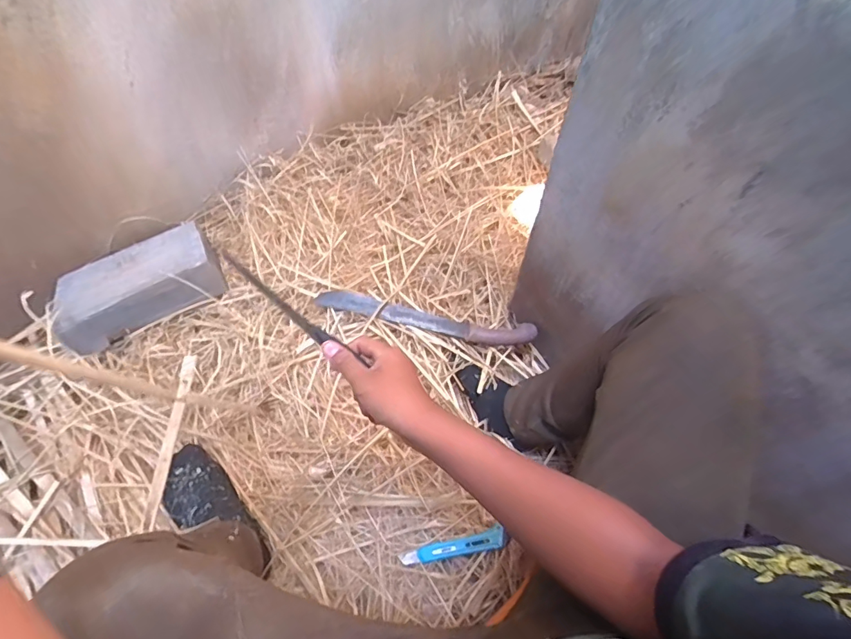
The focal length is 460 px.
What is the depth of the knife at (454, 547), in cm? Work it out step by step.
Opposite edges: (401, 563), (506, 534)
Physical span across the view ≈ 16.3 cm
Span in pixels = √((506 − 401)² + (563 − 534)²) = 109 px
Distance from the camera = focal length × physical span ÷ span in pixels = 460 × 16.3 ÷ 109 = 68.8 cm
